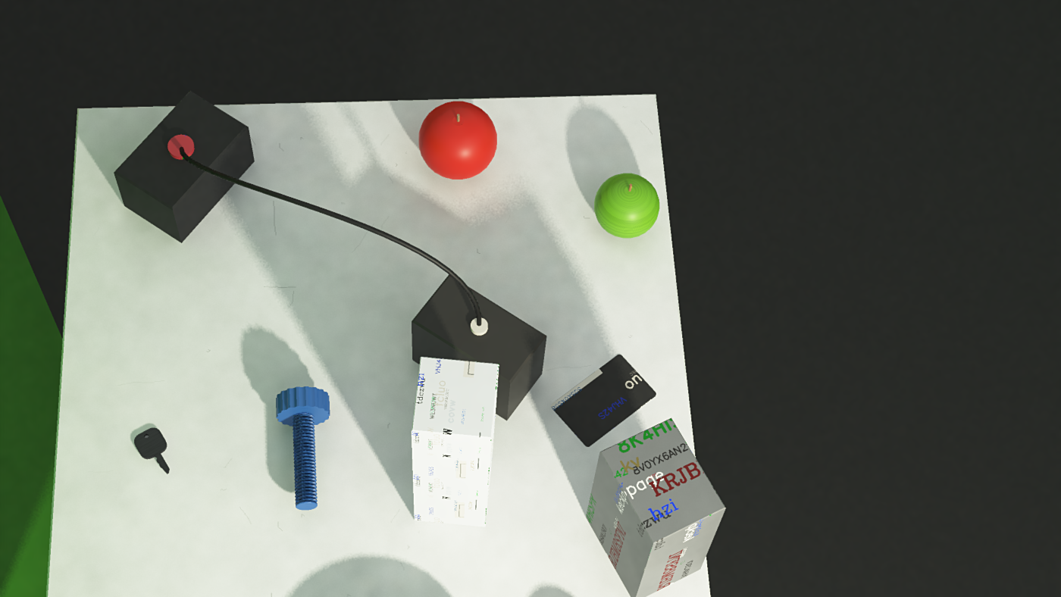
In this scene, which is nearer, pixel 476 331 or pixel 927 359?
pixel 476 331

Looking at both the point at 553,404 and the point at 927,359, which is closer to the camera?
the point at 553,404

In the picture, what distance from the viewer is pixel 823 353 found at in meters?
2.46

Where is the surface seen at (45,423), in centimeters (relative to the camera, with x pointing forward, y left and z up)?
(212.3, 57.8, -14.9)

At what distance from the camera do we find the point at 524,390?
1.63 m

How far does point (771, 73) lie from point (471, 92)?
0.45 m

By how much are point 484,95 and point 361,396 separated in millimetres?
1070

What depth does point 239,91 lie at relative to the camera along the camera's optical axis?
2615 mm

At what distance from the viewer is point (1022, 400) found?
2.45m

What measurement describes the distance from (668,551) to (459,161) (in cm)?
44.8

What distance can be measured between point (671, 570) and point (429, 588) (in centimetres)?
21.3

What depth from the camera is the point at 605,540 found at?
156.5 cm

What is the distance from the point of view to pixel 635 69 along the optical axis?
8.744 ft

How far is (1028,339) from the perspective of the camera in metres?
2.49

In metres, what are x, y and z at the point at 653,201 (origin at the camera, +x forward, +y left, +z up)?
(1.692, -0.117, 0.093)

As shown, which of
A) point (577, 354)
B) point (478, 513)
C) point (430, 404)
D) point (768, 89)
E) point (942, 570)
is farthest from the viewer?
point (768, 89)

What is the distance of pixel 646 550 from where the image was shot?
1.45 metres

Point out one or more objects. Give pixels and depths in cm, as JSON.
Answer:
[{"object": "box", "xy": [653, 509], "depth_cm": 143.5}, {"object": "bolt", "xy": [303, 419], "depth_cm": 159.3}]
